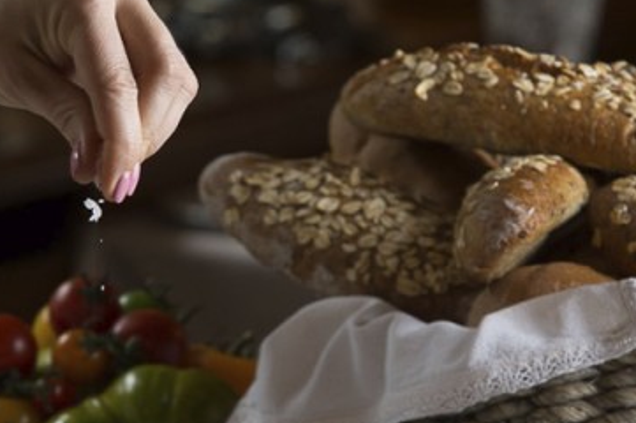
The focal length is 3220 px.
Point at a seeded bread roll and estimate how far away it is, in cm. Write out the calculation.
Location: (330, 226)
Opposite edges: (199, 180), (451, 268)
Size in the image = √((451 − 199)² + (268 − 180)²) = 267 px
Real size ≈ 14.1 cm
Depth = focal length × real size ÷ size in the image = 3220 × 14.1 ÷ 267 = 170.0 cm
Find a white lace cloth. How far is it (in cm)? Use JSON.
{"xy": [421, 362], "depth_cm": 162.1}
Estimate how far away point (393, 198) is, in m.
1.714
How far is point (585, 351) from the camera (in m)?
1.576
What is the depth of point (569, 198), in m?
1.645
